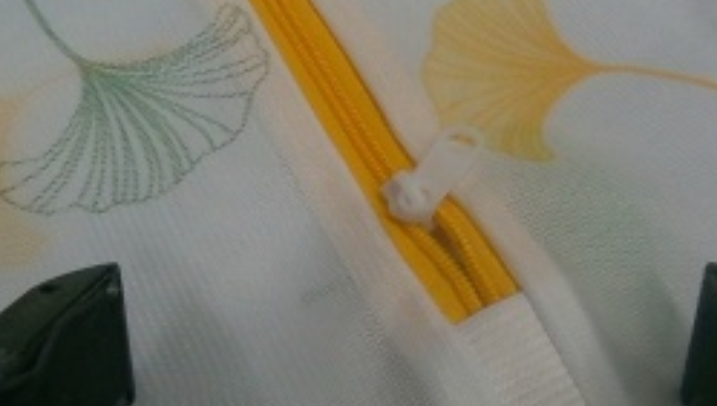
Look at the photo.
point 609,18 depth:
5 inches
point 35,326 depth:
3 inches
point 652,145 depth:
5 inches
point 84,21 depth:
5 inches
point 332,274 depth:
4 inches
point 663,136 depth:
5 inches
